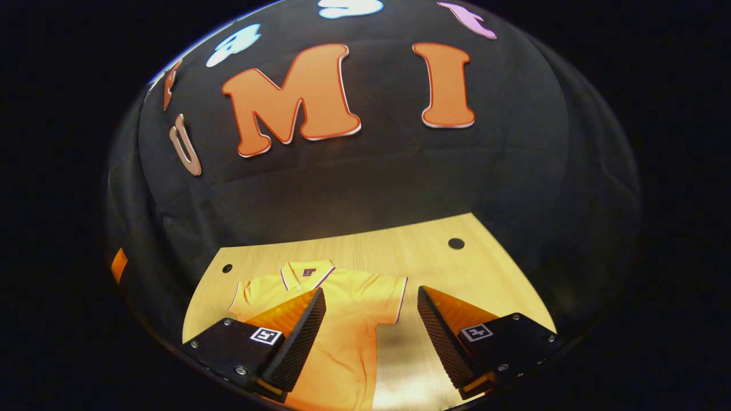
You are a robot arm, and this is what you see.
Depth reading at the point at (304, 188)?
roughly 51.6 cm
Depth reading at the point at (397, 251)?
roughly 53.9 cm
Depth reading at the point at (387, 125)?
roughly 40.8 cm
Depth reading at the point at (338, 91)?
roughly 34.1 cm
